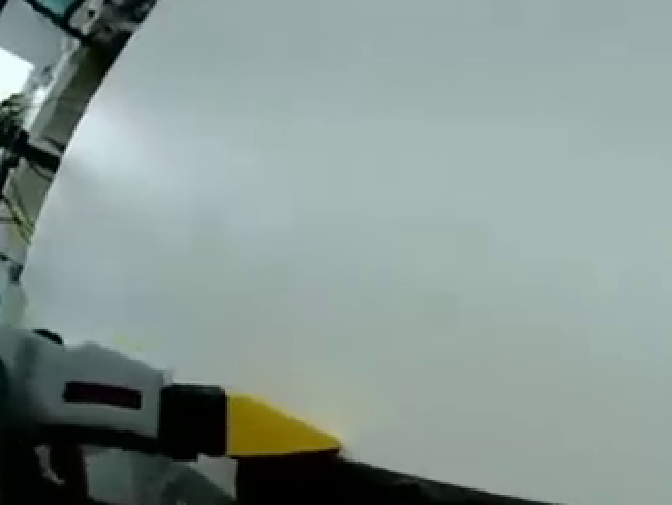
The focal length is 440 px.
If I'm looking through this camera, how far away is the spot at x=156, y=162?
346 mm

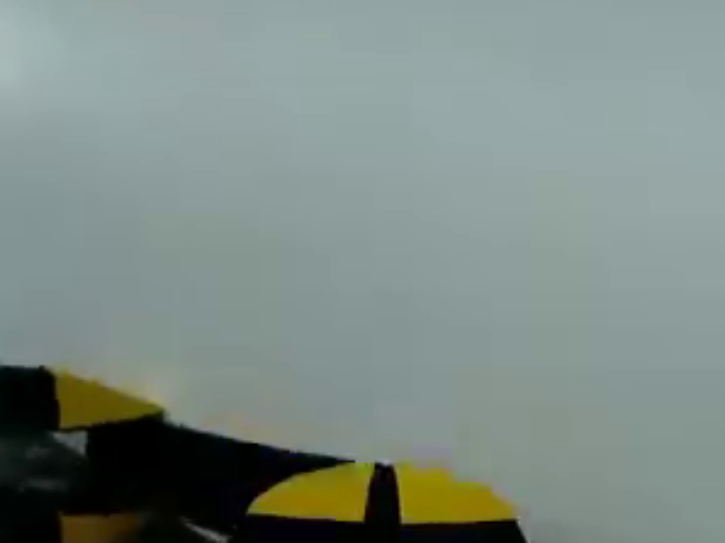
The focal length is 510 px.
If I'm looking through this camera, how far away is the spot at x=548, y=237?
156 mm

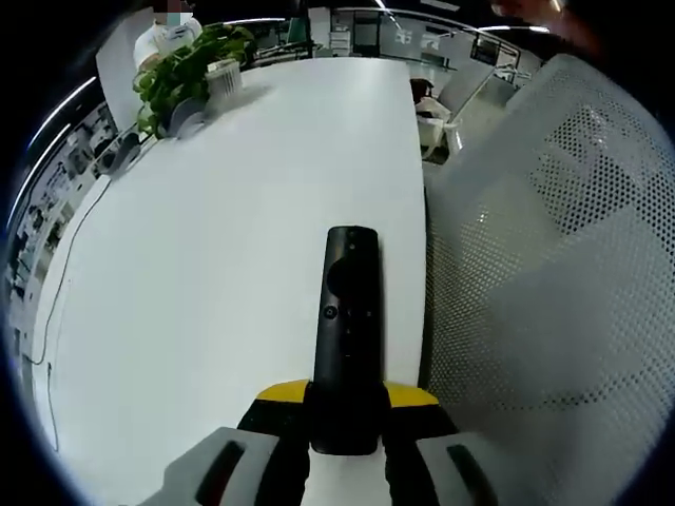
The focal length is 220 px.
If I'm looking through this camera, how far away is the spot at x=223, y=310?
141 mm

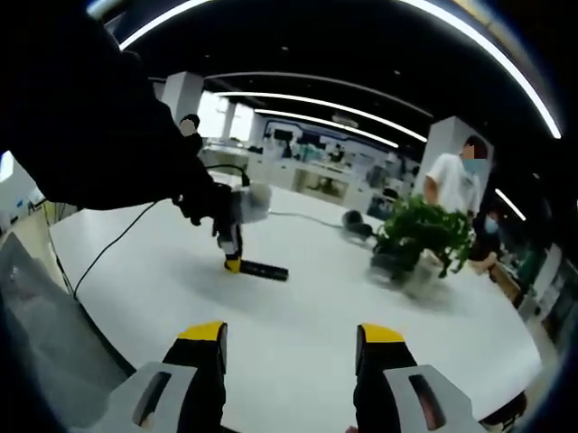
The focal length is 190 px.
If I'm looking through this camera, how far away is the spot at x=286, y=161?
2641 mm

